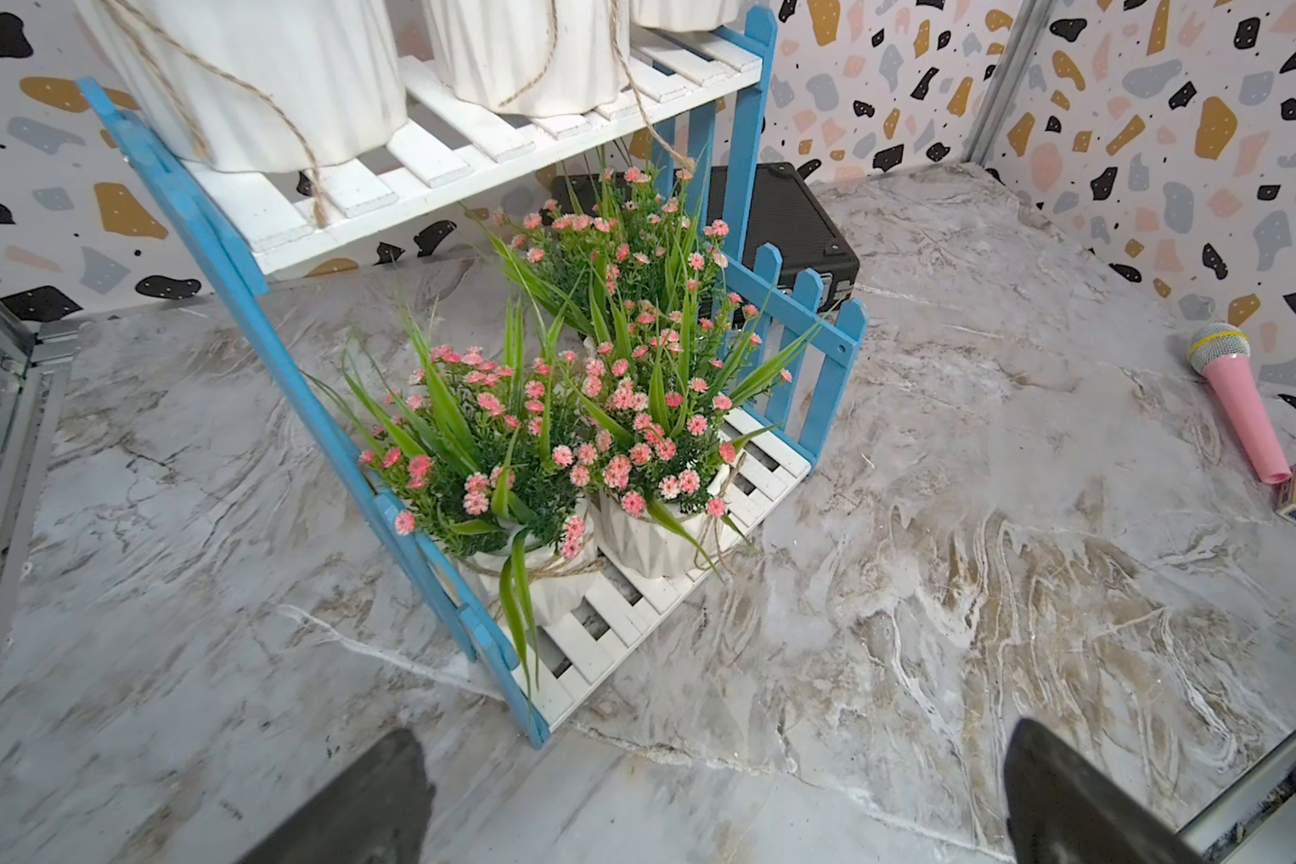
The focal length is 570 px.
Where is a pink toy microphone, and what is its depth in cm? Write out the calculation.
Pixel: (1219, 350)
Endpoints: (1210, 324), (1261, 481)
Size in the image = √((1261 − 1210)² + (481 − 324)²) = 165 px
Real size ≈ 17.0 cm
Distance from the camera = focal length × real size / size in the image = 570 × 17.0 / 165 = 58.7 cm
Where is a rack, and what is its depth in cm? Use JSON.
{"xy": [245, 229], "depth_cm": 19.3}
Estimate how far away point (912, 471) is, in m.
0.513
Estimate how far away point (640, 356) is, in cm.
32.7
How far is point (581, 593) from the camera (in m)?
0.379
